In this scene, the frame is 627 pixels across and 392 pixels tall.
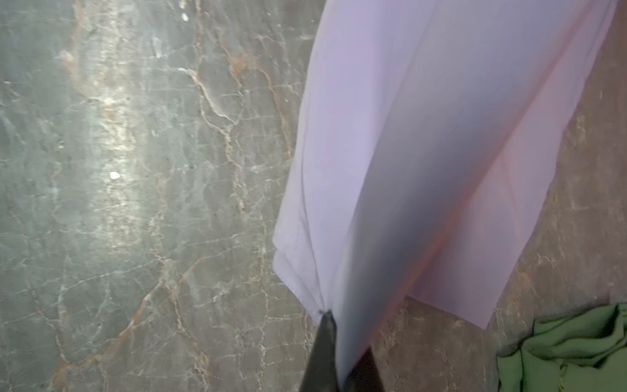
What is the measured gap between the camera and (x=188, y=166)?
0.623ft

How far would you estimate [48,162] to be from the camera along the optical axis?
17.5 cm

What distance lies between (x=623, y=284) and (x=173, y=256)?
0.448 m

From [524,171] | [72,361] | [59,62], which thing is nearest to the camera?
[59,62]

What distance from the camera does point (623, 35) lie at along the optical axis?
0.808ft

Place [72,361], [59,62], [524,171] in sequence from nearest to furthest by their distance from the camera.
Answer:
[59,62], [72,361], [524,171]

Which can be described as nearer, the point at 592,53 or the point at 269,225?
the point at 269,225

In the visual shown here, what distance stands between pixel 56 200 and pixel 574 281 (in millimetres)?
439

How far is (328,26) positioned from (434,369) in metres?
0.281

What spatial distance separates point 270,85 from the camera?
0.629 feet

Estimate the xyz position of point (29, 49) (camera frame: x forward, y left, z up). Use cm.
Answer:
(16.5, 16.0, 7.8)

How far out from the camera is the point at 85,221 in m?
0.184

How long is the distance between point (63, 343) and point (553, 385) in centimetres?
37.4

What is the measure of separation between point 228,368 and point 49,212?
14.7 cm

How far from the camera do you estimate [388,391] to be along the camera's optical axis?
0.808 feet

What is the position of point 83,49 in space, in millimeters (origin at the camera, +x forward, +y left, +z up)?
(169, 134, 81)

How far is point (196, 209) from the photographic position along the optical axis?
0.195 m

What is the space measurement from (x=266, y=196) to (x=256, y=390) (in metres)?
0.135

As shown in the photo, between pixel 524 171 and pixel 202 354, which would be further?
pixel 524 171

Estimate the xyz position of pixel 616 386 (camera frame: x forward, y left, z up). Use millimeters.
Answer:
(260, -292, -171)

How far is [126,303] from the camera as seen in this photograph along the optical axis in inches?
7.69

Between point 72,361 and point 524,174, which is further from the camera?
point 524,174

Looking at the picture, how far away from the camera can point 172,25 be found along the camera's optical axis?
175mm
